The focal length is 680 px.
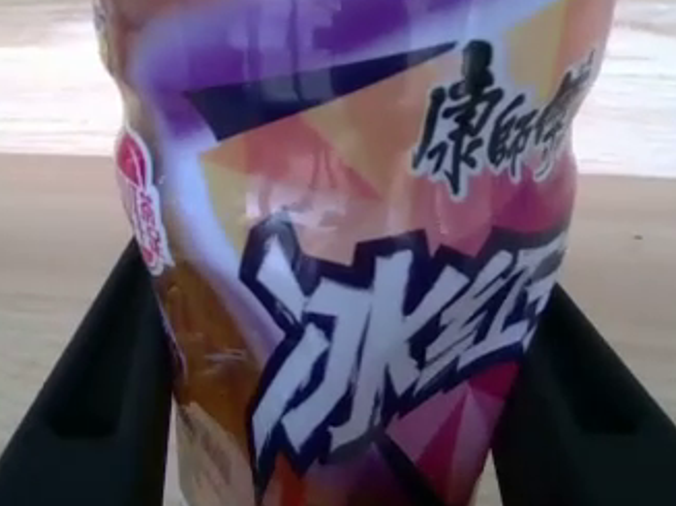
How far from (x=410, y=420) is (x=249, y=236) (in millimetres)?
32

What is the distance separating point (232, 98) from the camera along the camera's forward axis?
0.223 feet

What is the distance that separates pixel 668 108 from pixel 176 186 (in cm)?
36.2

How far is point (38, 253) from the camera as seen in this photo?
1.119 feet

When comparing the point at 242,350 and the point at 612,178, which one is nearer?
the point at 242,350

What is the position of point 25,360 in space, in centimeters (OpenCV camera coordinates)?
(-13.6, 4.7, 27.8)

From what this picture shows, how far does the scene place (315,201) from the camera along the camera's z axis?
7.2 centimetres

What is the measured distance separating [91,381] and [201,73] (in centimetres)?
4.3

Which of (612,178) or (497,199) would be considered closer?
(497,199)

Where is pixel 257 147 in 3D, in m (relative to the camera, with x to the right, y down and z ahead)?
(-0.009, -0.011, 0.070)

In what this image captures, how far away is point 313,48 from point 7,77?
438mm

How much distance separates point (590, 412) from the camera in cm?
8.9

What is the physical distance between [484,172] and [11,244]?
338mm

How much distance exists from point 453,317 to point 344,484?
27mm

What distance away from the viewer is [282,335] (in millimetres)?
79

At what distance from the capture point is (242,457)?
0.090 m

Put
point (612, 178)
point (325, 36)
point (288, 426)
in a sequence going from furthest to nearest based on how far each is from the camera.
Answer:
point (612, 178), point (288, 426), point (325, 36)

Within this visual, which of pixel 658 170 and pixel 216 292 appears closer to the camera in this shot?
pixel 216 292

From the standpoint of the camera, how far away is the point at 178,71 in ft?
0.224

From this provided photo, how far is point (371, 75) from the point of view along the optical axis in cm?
6.6

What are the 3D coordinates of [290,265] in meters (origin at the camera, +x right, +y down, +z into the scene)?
(-0.006, 0.001, 0.075)

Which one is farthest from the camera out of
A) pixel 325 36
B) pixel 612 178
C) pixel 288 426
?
pixel 612 178

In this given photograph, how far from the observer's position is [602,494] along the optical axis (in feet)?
0.245
